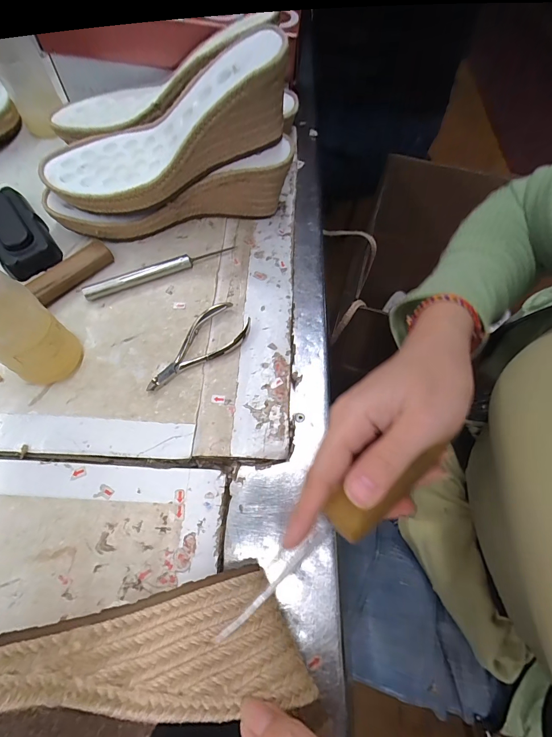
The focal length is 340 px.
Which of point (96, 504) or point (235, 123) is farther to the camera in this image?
point (235, 123)

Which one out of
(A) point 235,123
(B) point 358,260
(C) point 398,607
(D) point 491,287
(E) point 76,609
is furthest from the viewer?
(B) point 358,260

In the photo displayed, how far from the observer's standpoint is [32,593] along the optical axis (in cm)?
21.3

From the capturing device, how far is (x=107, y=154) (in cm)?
31.5

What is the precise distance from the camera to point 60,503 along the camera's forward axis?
0.239 m

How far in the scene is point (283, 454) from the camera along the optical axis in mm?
263

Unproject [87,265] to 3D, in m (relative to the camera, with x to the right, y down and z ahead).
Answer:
(-0.176, -0.096, 0.315)

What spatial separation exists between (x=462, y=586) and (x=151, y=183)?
44.0cm

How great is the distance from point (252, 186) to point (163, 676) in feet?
1.187

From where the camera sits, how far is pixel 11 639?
14.3cm

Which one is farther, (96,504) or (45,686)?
(96,504)

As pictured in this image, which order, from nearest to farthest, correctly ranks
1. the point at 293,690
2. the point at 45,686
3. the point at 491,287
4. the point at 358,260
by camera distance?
the point at 45,686
the point at 293,690
the point at 491,287
the point at 358,260

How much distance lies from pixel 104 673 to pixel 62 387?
19.8 cm

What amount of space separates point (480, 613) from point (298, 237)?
0.391 metres

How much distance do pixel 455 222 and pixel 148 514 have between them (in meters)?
1.387

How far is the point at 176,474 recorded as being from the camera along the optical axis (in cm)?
25.4

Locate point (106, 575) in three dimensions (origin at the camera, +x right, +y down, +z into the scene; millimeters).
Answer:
(-112, 136, 222)

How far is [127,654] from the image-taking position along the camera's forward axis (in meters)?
0.164

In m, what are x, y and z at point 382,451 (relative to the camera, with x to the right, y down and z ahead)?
(0.054, 0.042, 0.173)

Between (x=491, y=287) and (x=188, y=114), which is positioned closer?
(x=491, y=287)

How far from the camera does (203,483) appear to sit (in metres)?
0.252

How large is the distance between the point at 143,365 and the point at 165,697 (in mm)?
213

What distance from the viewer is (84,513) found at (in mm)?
237
